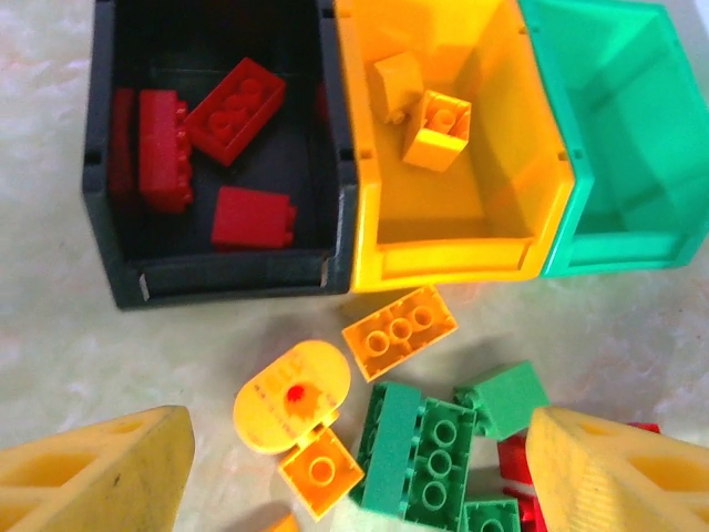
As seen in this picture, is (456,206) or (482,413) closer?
(482,413)

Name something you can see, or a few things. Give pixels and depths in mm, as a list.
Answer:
- orange brick (322, 471): 223 mm

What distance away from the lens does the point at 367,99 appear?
225 mm

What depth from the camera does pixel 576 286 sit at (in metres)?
0.31

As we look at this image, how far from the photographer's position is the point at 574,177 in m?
0.24

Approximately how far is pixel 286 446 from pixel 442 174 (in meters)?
0.21

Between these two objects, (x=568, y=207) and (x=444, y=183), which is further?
(x=444, y=183)

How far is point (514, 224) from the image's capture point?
0.909 ft

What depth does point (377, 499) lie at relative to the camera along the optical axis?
21.3cm

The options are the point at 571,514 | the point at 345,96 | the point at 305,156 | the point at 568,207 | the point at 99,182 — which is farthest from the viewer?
the point at 305,156

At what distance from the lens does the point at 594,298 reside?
313 millimetres

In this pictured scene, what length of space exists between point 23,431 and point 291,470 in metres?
0.14

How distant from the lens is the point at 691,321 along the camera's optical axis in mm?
325

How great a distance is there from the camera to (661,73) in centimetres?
30.2

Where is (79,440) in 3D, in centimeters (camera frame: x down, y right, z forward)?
(2.9, -4.6, 7.2)

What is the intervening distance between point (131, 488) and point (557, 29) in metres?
0.36

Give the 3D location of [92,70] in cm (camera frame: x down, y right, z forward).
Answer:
(-9.0, -12.1, 19.8)

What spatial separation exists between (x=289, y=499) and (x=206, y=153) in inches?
8.15
